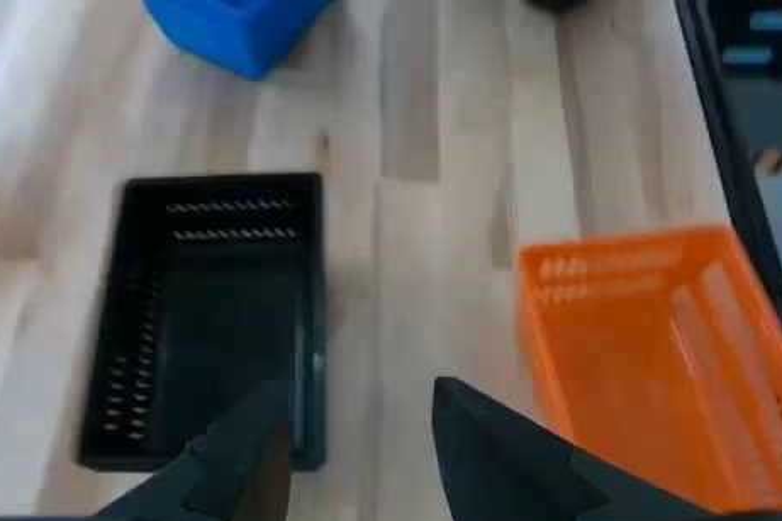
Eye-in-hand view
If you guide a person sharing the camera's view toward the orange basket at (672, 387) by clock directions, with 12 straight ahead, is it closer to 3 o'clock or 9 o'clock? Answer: 3 o'clock
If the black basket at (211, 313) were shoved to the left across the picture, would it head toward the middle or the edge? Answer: the edge
